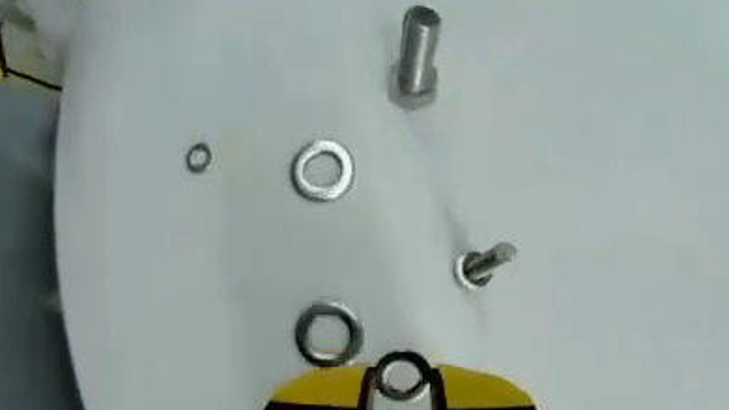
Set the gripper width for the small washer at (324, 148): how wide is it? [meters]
approximately 0.034 m
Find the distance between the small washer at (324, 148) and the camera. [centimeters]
approximately 22.3 cm
